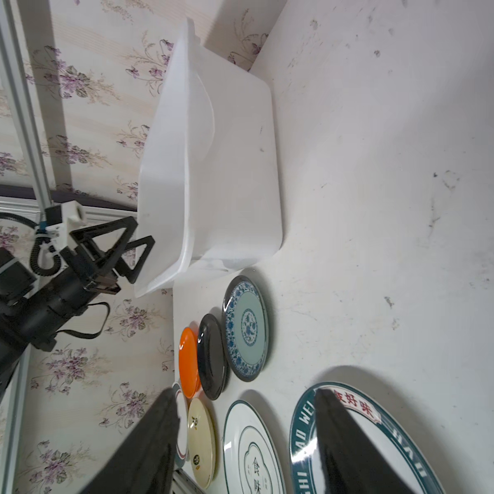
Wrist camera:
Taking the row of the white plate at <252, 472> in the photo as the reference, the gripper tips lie above it.
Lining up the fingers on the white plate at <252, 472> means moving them 1.7 cm right and 38.7 cm down.
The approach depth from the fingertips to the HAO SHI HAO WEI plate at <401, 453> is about 6.6 cm.
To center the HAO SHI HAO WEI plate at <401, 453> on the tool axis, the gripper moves 12.6 cm right and 14.9 cm down.
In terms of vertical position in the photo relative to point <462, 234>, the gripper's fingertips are further down.
